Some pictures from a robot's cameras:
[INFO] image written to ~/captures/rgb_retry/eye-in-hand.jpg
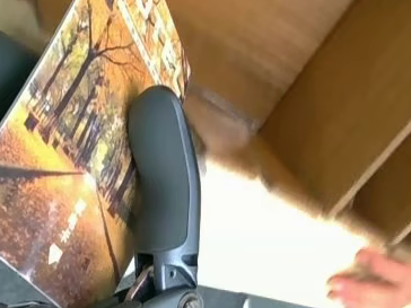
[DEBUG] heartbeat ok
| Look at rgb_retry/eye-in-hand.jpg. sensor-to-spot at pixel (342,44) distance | 18.1cm |
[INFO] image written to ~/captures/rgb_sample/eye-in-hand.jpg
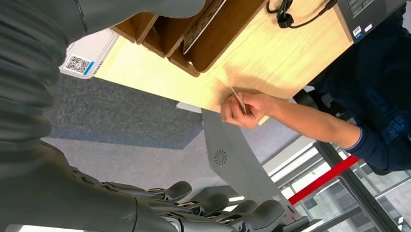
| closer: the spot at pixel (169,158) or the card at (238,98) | the card at (238,98) |
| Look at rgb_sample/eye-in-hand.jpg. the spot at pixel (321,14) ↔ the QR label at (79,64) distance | 34.8cm |
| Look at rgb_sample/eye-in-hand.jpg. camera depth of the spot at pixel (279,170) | 331.4cm |
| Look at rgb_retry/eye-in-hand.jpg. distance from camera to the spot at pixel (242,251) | 32.3cm |
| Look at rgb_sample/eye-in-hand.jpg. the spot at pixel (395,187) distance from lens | 291.2cm |
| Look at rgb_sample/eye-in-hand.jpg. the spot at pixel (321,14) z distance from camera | 37.0cm |
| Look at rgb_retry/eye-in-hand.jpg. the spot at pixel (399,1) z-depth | 17.0cm |
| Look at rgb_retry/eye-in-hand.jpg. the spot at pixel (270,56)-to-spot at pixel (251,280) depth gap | 16.0cm |
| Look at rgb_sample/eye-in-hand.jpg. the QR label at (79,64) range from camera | 26.1cm |
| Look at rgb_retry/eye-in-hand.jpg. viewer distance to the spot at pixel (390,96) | 16.0cm |
